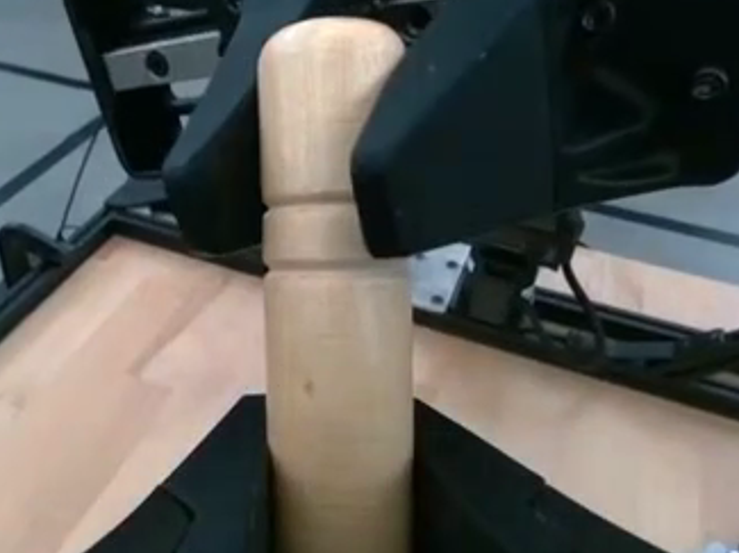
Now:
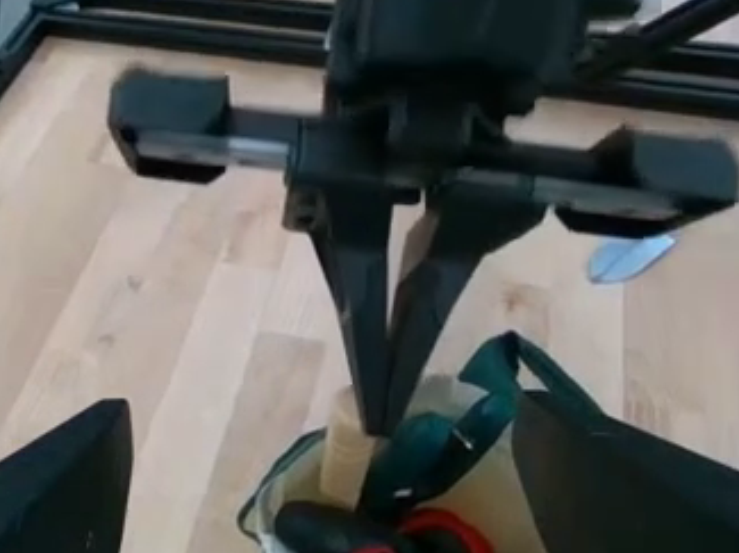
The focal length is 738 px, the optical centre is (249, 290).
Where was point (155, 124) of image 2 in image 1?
moved
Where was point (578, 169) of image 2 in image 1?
moved
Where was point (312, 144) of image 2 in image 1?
moved
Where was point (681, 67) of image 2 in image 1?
out of view
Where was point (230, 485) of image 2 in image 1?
out of view
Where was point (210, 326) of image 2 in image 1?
out of view
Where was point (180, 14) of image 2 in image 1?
hidden
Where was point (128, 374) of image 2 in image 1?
out of view
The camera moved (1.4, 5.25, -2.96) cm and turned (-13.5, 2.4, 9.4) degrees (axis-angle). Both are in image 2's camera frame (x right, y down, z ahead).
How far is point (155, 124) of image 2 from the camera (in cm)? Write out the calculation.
Match in image 1: it moved, so can't triangulate
Estimated depth ~ 20.7 cm
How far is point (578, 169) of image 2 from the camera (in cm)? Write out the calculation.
Match in image 1: it moved, so can't triangulate
Estimated depth ~ 21.7 cm
